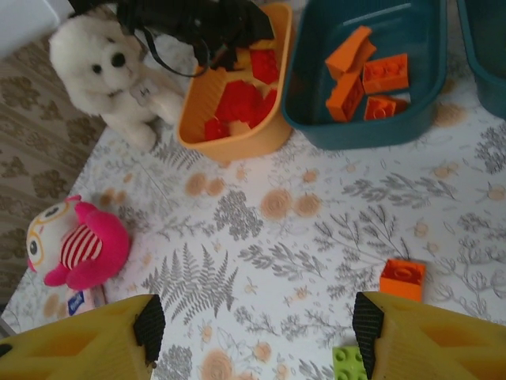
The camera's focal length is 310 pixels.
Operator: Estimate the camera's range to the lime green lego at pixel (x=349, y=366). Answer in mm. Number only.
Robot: 250
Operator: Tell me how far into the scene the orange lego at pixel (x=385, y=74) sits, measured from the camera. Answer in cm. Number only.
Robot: 35.7
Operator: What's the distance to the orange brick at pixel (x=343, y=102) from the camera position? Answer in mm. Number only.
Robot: 353
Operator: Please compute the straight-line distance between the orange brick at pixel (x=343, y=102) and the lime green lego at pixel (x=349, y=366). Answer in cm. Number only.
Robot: 26.6
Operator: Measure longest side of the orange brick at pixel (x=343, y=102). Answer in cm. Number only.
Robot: 5.9
